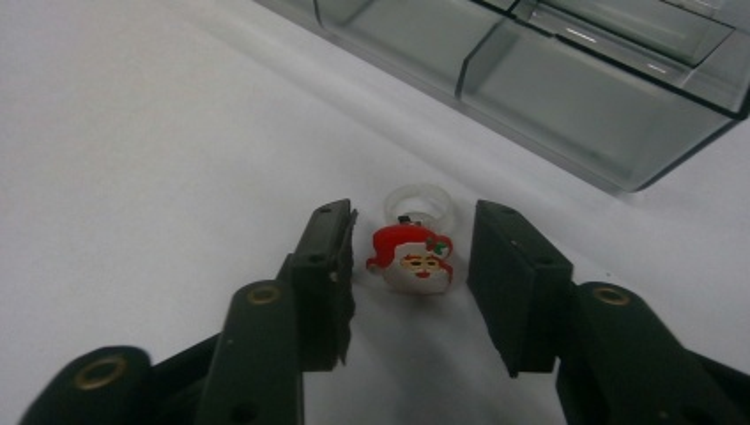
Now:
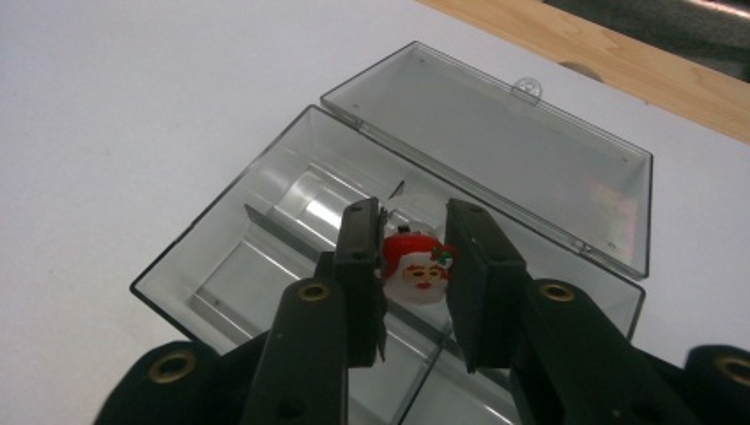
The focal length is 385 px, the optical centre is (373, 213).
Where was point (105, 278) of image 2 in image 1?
out of view
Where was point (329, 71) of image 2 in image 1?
out of view
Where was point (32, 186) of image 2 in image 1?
out of view
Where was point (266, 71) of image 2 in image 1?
out of view
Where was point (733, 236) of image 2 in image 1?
out of view
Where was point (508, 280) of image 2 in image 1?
on the gripper
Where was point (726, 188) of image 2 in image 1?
out of view
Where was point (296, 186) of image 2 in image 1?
out of view
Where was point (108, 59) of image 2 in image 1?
out of view
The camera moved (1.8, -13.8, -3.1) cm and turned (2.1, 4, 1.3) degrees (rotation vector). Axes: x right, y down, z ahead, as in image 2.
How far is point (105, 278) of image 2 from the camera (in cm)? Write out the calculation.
Match in image 1: out of view, so can't triangulate
Depth: about 19.9 cm
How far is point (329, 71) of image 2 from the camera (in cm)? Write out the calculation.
Match in image 1: out of view, so can't triangulate
Depth: about 27.5 cm
